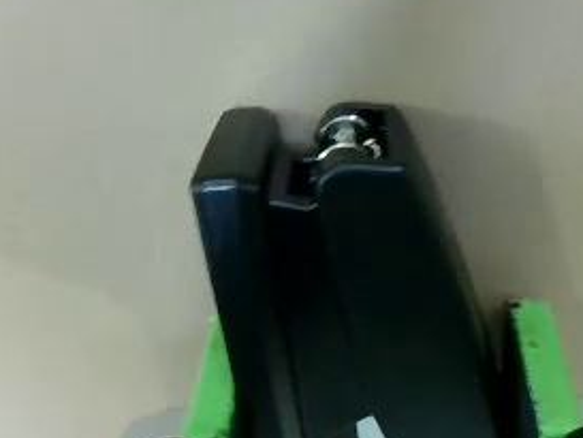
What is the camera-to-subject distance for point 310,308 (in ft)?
0.399

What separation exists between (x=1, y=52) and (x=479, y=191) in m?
0.094

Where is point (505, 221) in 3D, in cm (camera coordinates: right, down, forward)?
(4.0, 0.1, 14.3)

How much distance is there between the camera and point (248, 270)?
0.383ft

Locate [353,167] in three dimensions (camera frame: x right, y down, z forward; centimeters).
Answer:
(0.9, -0.7, 11.0)

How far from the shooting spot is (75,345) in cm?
17.0

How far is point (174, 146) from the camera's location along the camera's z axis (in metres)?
0.144

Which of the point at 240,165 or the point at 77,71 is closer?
the point at 240,165

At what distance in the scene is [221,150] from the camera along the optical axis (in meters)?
0.121

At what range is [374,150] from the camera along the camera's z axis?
11.6cm

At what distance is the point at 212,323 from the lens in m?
0.156

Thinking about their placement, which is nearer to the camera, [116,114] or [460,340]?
[460,340]

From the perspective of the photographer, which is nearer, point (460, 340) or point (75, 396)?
point (460, 340)

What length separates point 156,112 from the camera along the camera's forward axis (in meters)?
0.142

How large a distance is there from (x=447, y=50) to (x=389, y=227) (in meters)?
0.037

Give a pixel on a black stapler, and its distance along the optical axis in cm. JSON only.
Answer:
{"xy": [370, 336], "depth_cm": 12.0}

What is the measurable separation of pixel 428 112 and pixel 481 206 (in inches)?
0.84

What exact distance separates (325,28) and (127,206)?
53 mm
